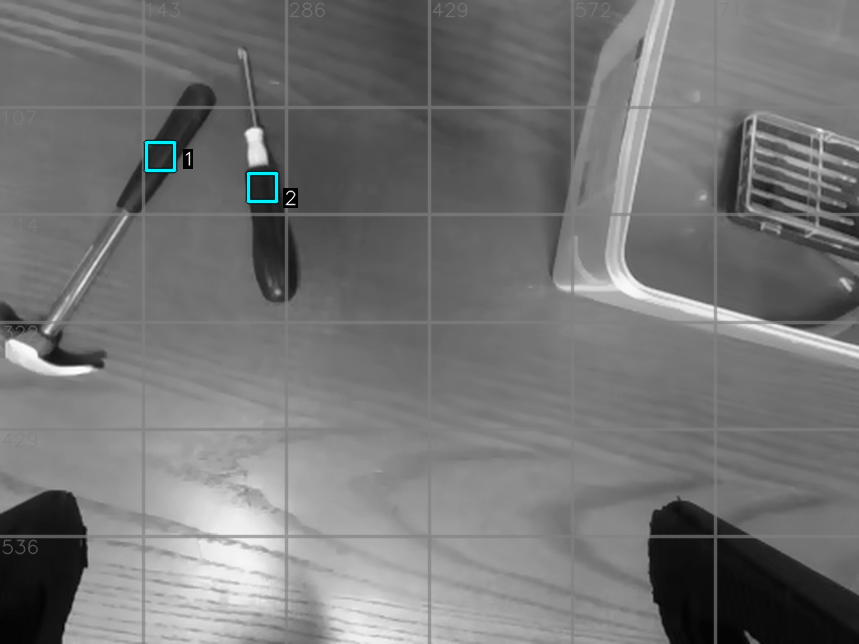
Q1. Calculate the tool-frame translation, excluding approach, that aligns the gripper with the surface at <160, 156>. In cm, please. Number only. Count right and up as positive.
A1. (-11.8, +1.2)

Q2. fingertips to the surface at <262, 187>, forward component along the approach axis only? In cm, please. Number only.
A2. 25.4

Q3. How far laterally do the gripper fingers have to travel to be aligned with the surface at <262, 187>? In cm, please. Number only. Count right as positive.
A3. -6.0

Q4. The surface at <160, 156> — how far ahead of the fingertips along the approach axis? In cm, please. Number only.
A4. 26.4

